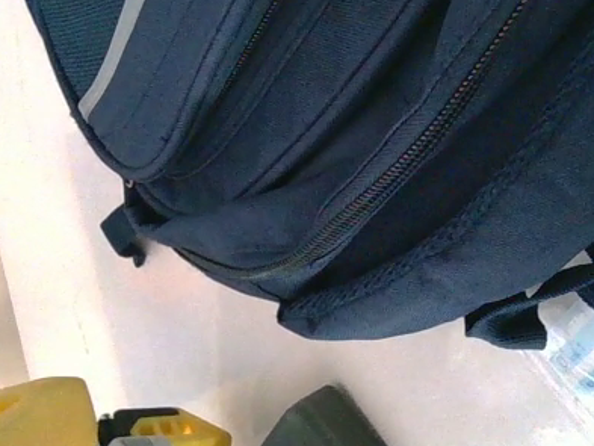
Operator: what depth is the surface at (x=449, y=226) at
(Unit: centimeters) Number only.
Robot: 15.3
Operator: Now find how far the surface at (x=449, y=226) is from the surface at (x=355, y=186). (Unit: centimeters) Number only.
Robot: 2.7
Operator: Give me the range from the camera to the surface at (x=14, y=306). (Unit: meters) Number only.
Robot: 0.722
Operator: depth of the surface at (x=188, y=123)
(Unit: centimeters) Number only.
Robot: 20.4
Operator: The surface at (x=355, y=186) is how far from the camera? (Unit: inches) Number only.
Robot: 5.9
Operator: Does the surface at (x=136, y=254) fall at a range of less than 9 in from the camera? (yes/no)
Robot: no
